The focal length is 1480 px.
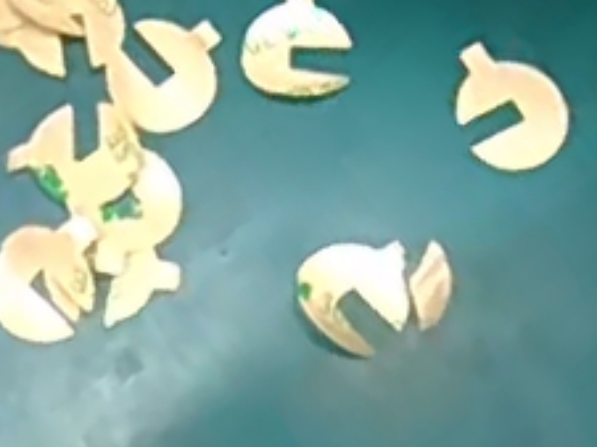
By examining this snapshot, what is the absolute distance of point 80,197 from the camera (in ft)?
0.748

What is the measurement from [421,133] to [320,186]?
19mm

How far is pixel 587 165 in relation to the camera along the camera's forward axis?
9.49 inches

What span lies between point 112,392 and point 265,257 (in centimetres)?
3.1

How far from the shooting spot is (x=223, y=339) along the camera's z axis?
0.228m

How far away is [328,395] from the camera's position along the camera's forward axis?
0.229 metres

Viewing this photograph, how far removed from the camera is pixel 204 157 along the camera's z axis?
0.234m

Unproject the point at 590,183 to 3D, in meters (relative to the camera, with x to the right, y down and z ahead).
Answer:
(0.046, -0.006, 0.240)

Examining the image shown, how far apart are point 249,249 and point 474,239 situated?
0.035 m

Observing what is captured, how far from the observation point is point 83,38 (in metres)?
0.234

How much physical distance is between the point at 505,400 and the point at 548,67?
2.14 inches

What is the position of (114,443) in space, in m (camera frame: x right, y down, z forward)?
(-0.028, 0.033, 0.224)

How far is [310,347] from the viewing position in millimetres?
229

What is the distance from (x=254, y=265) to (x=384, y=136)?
30mm

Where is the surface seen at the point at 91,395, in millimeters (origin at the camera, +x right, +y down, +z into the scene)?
(-32, 26, 225)

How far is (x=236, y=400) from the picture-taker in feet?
0.746

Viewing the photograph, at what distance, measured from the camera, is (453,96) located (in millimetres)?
241

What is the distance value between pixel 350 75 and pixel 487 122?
0.023m
